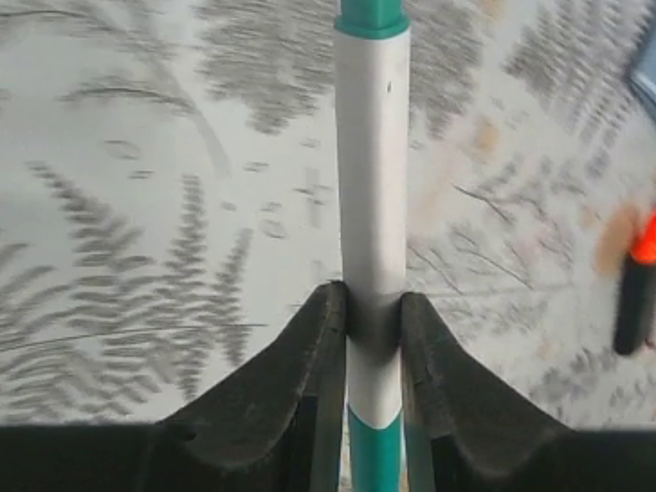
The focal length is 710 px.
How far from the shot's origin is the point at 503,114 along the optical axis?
0.288 meters

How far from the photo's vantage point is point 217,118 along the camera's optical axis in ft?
0.671

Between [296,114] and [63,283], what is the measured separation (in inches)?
3.30

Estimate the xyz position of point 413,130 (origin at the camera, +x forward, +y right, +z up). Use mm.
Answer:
(257, 32, 42)

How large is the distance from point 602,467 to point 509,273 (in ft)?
1.008

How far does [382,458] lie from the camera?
164 millimetres

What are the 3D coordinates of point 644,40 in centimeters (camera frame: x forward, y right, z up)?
(33.7, 15.8, 10.2)

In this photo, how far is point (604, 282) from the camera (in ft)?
1.310

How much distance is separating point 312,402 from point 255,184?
0.141 meters

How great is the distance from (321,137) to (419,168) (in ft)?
0.165

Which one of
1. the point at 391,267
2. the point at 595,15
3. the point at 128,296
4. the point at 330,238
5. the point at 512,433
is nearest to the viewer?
the point at 512,433

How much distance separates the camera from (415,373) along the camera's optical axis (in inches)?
3.88

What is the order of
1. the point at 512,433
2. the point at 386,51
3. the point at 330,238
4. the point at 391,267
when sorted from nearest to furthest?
the point at 512,433 → the point at 386,51 → the point at 391,267 → the point at 330,238

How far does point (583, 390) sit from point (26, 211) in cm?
35.5

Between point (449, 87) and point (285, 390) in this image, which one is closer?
point (285, 390)

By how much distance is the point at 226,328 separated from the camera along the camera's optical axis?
23.4 cm

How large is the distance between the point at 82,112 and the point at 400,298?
0.096 m

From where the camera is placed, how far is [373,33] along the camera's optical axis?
11.0cm

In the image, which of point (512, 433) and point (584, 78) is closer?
point (512, 433)

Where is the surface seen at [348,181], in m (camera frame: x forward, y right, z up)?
(0.128, 0.004, 0.012)

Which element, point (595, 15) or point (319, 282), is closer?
point (319, 282)

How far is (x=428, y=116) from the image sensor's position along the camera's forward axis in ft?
0.849

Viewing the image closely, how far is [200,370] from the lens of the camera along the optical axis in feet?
0.763
